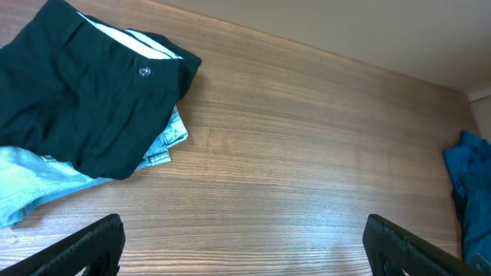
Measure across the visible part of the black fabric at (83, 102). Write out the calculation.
Actual span ≈ 18.9 cm
Opposite edges: (63, 161), (107, 36)
Span in the image = √((107 - 63)² + (161 - 36)²) = 133 px
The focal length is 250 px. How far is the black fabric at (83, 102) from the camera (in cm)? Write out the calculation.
Depth = focal length × actual span / span in the image = 250 × 18.9 / 133 = 35.5 cm
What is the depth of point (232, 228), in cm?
44.7
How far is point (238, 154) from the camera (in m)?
0.50
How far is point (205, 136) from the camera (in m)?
0.48
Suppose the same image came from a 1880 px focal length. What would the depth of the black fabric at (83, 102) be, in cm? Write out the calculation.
Depth = focal length × actual span / span in the image = 1880 × 18.9 / 133 = 267.2 cm
